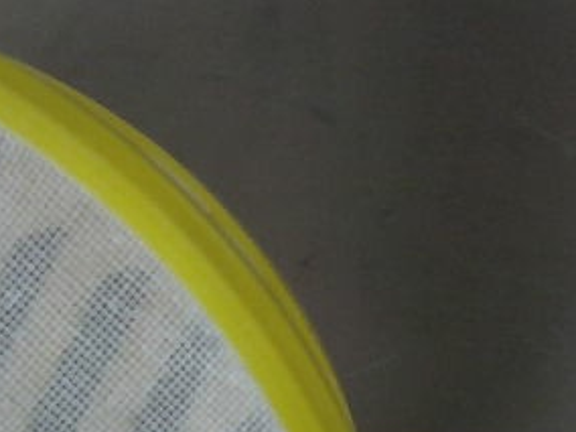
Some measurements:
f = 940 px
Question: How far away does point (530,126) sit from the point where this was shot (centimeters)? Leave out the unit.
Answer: 30.6

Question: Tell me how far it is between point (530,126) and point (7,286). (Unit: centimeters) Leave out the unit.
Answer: 20.0

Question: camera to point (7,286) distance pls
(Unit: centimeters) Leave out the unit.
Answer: 15.4

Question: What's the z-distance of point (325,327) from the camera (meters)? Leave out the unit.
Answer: 0.310

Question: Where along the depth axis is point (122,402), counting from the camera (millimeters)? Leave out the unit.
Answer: 155

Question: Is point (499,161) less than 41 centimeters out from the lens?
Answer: Yes

